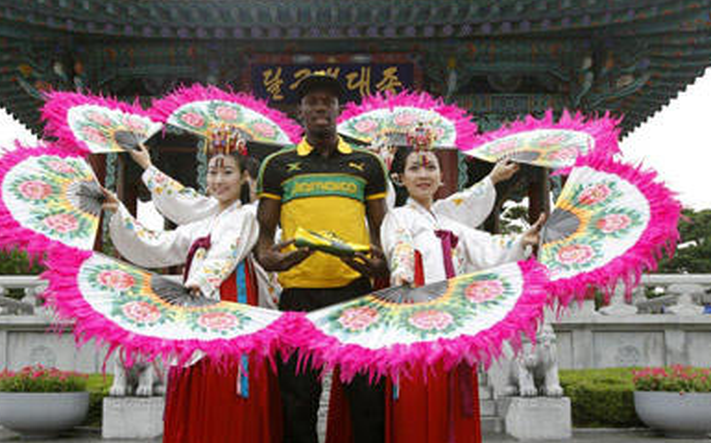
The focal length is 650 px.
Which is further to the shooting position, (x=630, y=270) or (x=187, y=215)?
(x=187, y=215)

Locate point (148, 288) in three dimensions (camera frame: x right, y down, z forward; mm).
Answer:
(-989, 323, 3049)

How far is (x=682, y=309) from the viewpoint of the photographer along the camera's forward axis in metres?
10.6

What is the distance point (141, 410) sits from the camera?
7.36m

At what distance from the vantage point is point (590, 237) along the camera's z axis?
326 centimetres

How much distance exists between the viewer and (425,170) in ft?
11.9

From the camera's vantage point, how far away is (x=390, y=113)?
4047 millimetres

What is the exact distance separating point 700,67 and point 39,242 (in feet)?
35.0

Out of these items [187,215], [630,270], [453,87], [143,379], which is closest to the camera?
[630,270]

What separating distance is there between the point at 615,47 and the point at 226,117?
8.09m

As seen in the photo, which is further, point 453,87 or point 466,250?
point 453,87

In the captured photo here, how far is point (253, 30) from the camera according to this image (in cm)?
927

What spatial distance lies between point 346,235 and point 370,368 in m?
0.91

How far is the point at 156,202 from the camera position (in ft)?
12.0

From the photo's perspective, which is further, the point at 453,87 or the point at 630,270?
the point at 453,87

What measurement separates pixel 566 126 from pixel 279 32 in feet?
20.6

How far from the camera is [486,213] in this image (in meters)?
3.75

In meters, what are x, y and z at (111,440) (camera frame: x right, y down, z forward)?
(-2.84, 2.55, 7.35)

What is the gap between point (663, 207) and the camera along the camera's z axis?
3.29 meters

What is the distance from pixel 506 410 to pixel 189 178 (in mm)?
8242

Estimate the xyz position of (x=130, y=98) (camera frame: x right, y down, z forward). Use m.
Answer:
(-3.82, -2.07, 10.93)

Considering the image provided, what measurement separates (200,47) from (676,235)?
27.4 feet

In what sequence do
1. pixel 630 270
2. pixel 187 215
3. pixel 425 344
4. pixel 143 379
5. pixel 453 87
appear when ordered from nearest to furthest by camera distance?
pixel 425 344
pixel 630 270
pixel 187 215
pixel 143 379
pixel 453 87
